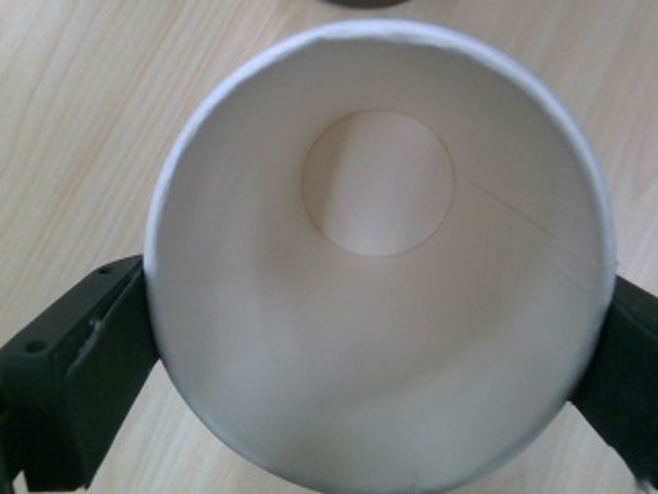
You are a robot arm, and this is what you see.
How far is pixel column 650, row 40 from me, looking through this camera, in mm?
232 mm.
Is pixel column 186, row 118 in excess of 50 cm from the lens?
Nope.
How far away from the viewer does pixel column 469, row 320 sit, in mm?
104 mm.
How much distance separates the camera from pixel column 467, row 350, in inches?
3.9 in.
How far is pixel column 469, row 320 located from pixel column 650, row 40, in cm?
21.7 cm.
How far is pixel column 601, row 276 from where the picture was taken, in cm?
7.7 cm.
